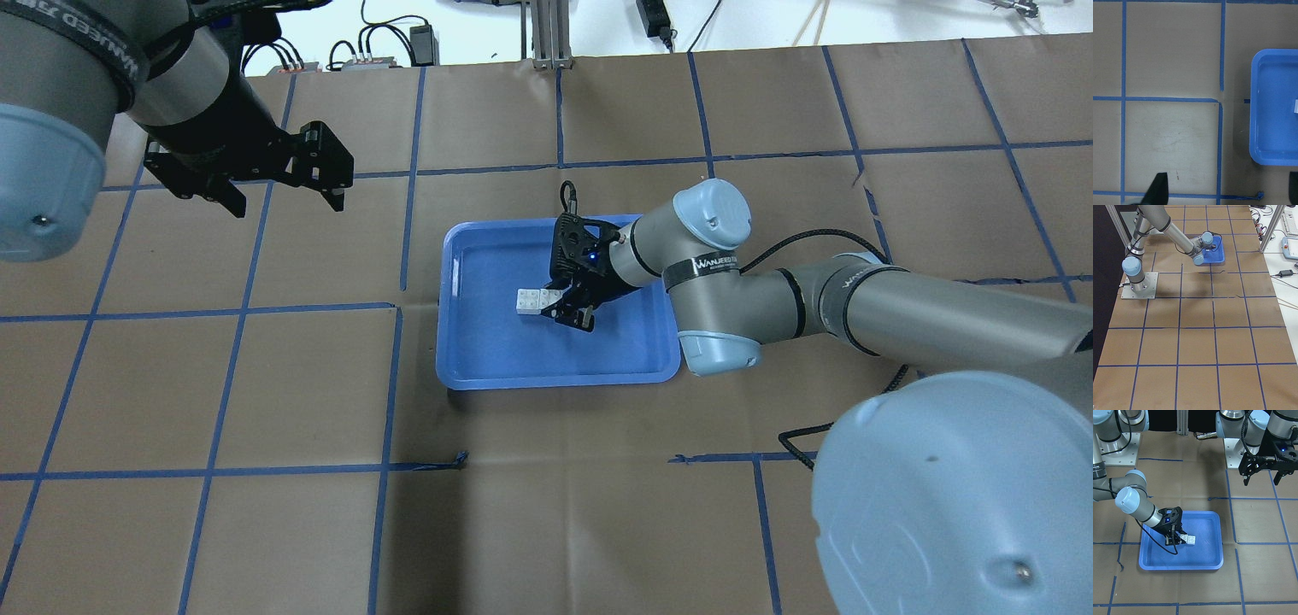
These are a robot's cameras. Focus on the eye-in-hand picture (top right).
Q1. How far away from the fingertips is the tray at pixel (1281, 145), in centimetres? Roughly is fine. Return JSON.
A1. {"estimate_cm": 36}

